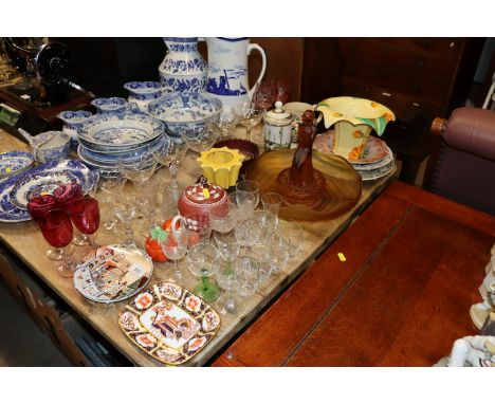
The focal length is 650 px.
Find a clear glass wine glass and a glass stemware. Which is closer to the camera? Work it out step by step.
Clear glass wine glass: at (172, 164), depth ≈ 166.8 cm
Glass stemware: at (54, 231), depth ≈ 141.3 cm
Compare the depths: 141.3 < 166.8
Closer: glass stemware
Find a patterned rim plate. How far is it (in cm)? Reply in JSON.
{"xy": [169, 323], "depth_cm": 132.9}
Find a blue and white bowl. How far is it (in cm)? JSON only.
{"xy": [118, 132], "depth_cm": 176.3}
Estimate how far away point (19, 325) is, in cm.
204.1
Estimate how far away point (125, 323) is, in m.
1.32
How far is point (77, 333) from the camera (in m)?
1.61
